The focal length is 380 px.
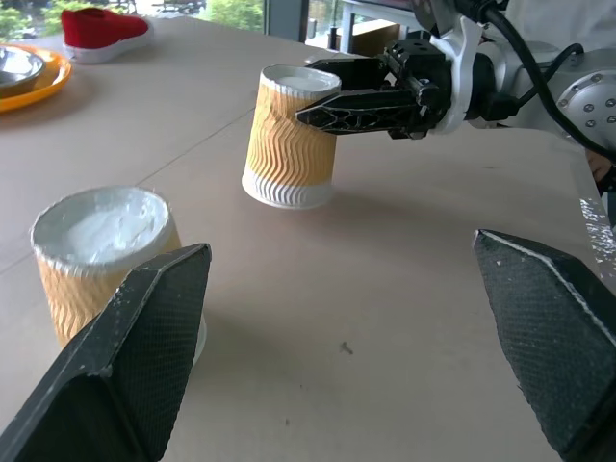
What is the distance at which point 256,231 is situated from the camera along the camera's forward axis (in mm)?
288

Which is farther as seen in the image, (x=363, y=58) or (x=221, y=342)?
(x=363, y=58)

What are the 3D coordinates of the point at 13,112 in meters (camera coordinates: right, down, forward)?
(-0.315, -0.129, 0.401)

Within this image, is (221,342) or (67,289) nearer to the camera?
(67,289)

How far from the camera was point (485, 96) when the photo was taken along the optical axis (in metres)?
0.246

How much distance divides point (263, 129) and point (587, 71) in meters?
0.211

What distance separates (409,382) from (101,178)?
0.943ft

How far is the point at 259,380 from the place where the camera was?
0.643 feet

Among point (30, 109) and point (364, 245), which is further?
point (30, 109)

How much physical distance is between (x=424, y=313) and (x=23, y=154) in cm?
36.5

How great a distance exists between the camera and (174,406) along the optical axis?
0.074 meters

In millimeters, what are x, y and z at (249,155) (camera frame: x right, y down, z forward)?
(-42, -56, 279)

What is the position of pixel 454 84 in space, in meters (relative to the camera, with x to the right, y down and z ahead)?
(0.091, -0.092, 0.232)

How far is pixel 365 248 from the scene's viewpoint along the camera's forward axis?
0.931 ft

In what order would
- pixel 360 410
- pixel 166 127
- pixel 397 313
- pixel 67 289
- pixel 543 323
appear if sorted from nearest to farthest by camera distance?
pixel 543 323 → pixel 67 289 → pixel 360 410 → pixel 397 313 → pixel 166 127

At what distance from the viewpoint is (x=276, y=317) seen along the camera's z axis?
0.228 metres

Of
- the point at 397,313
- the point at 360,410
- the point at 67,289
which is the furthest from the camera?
the point at 397,313

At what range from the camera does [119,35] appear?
532 millimetres

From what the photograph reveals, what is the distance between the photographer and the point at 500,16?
22.2cm

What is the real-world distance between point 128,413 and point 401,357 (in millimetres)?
180

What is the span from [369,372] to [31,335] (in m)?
0.183

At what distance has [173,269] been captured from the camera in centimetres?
7.9

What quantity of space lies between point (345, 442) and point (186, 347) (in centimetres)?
12.9
